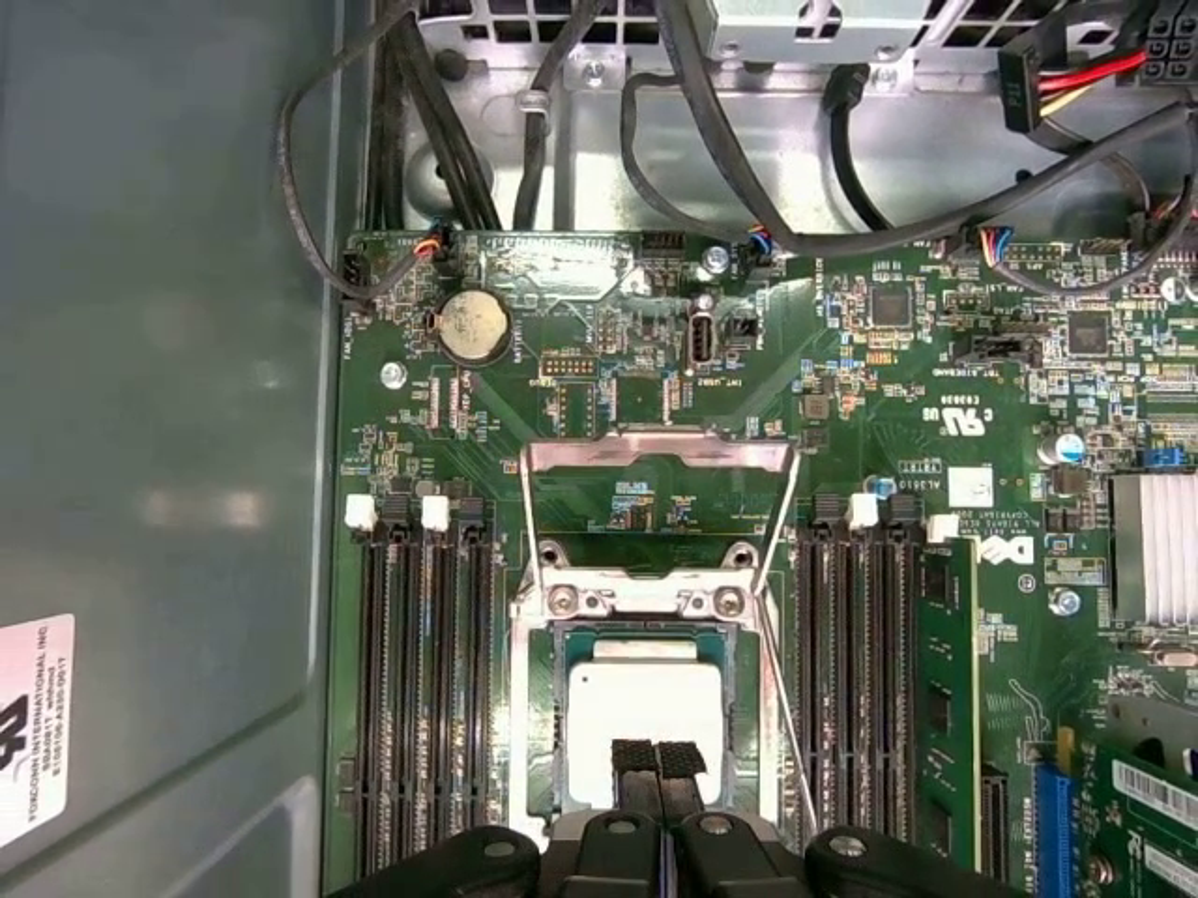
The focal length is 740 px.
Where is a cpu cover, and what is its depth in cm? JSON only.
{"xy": [656, 448], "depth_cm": 20.9}
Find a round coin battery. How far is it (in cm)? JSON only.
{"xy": [472, 324], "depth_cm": 21.3}
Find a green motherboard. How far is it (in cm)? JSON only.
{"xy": [880, 375], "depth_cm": 21.7}
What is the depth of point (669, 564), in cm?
21.3
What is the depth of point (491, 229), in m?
0.232
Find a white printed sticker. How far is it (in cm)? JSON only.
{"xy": [29, 719], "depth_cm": 10.4}
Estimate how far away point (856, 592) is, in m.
0.210
